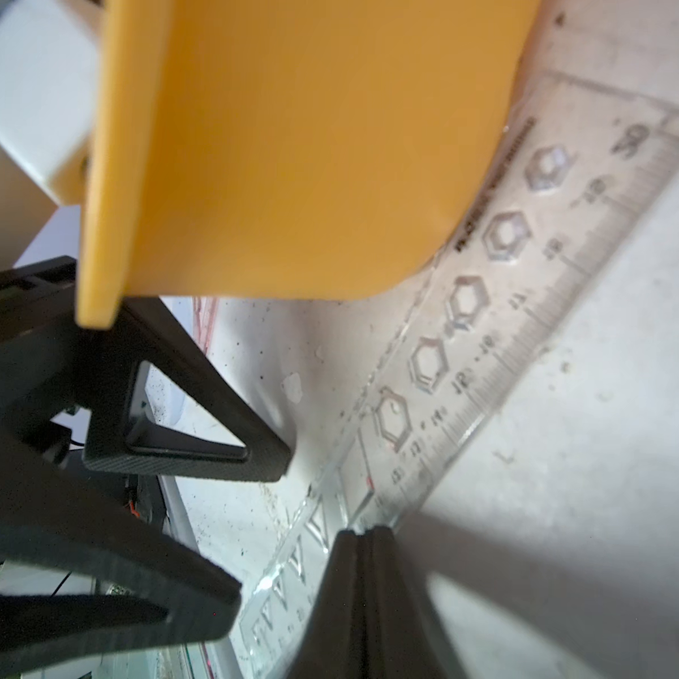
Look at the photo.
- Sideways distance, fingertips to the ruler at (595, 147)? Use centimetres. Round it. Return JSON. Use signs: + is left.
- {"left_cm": -4}
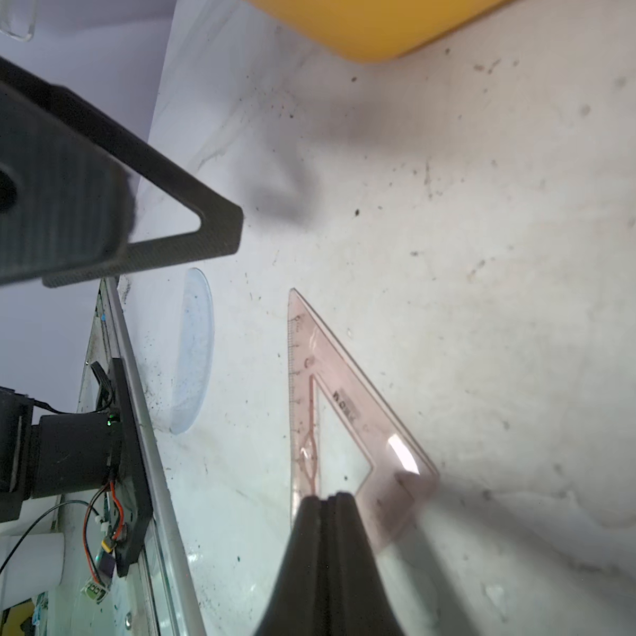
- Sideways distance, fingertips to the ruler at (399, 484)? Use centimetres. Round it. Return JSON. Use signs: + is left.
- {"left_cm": -2}
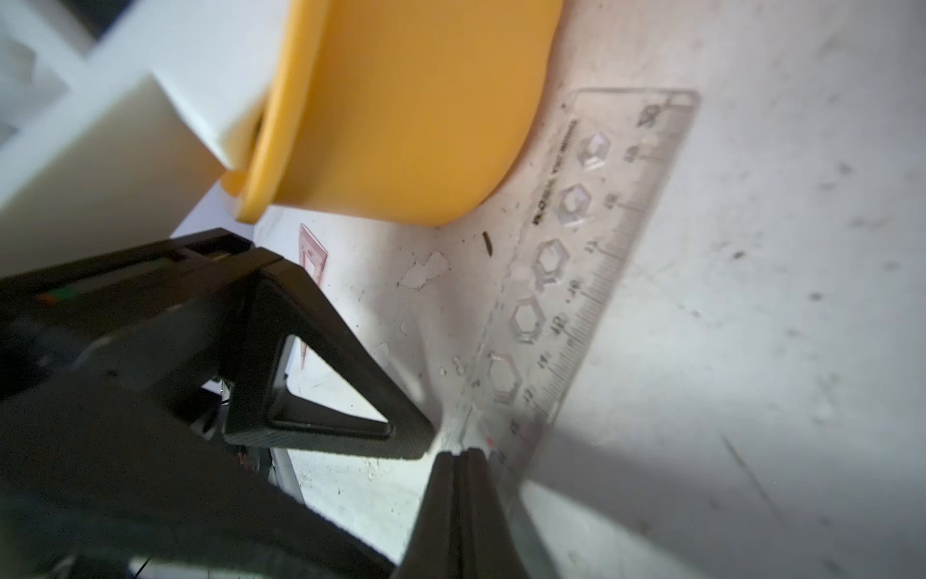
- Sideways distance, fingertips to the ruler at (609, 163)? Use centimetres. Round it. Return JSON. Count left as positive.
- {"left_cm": -4}
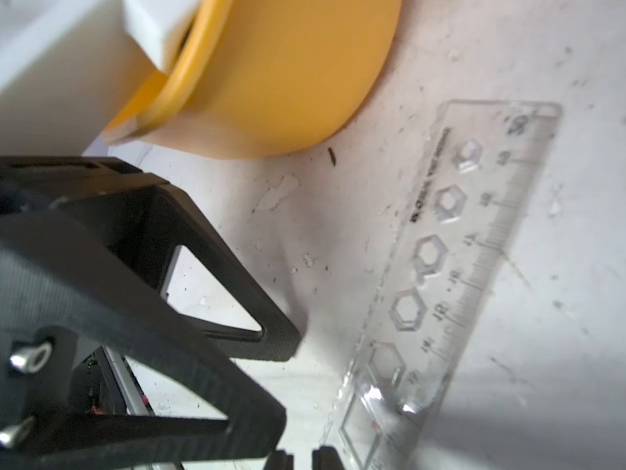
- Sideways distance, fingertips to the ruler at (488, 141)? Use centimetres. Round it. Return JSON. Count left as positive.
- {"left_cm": -5}
